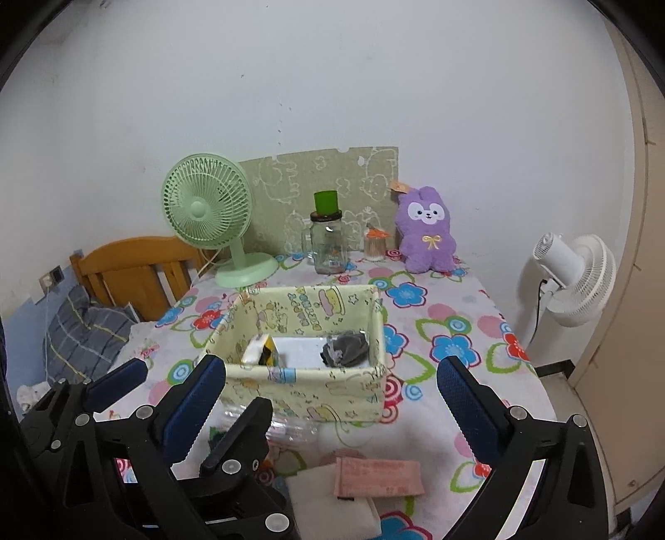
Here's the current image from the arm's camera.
Q1. Say whether the grey rolled sock at (x=345, y=351) is located less than 500 mm from the camera that shot this.
A1. yep

Q2. Is the yellow fabric bin at (x=308, y=395) or is the purple plush at (x=428, y=235) the farther one from the camera?
A2. the purple plush

Q3. What depth does the camera see the pink packet at (x=376, y=478) at?
A3. about 181 mm

Q4. Tell me which of the white folded cloth at (x=328, y=494) and the tissue pack at (x=262, y=351) is more distant from the lens.
A4. the tissue pack

Q5. Camera-to-pixel (x=533, y=231) range?
A5. about 610 mm

